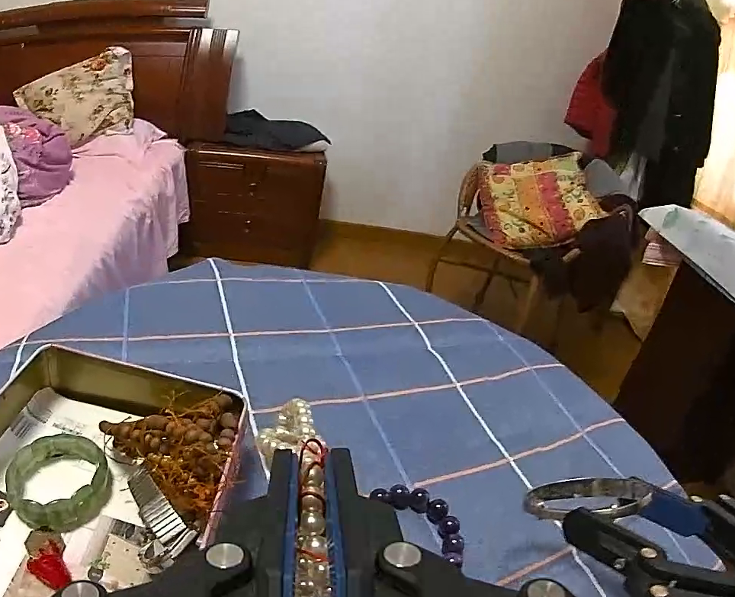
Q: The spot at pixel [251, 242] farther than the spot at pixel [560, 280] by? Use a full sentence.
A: The spot at pixel [251, 242] is farther from the camera than the spot at pixel [560, 280] by 0.45m.
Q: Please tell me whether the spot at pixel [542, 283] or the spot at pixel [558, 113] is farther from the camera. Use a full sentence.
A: As for the spot at pixel [542, 283] and the spot at pixel [558, 113], the farther away is the spot at pixel [558, 113].
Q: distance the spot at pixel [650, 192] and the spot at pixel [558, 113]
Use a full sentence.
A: The straight-line distance between the spot at pixel [650, 192] and the spot at pixel [558, 113] is 0.71m.
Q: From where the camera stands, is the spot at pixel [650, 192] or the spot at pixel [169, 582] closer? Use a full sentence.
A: For the spot at pixel [650, 192] versus the spot at pixel [169, 582], closer to the camera is the spot at pixel [169, 582].
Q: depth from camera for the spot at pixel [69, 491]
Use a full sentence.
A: Along the camera's viewing axis, the spot at pixel [69, 491] is 0.21m out.
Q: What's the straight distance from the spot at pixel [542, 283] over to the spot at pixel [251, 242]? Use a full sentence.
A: The estimated distance from the spot at pixel [251, 242] to the spot at pixel [542, 283] is 1.09m.
